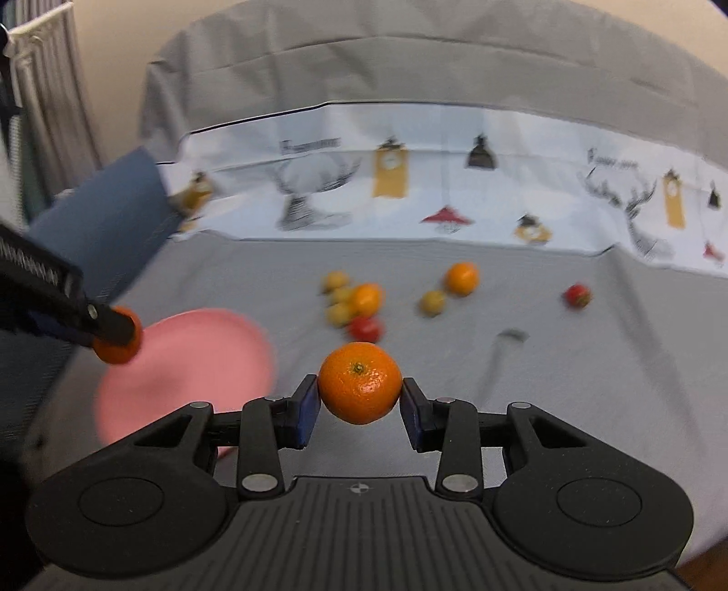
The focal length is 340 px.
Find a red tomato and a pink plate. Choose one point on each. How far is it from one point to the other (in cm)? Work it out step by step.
Red tomato: pixel (362, 329), depth: about 34.2 cm
Pink plate: pixel (213, 356), depth: about 33.6 cm
Difference in the image plane: about 16.2 cm
Depth difference = 34.2 - 33.6 = 0.6 cm
Straight-line distance = sqrt(difference in the image plane^2 + depth difference^2) = sqrt(16.2^2 + 0.6^2) = 16.2 cm
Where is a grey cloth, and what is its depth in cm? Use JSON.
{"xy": [633, 370], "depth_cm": 27.8}
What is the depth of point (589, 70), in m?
0.433
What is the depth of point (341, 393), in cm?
12.6
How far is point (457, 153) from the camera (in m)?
0.562
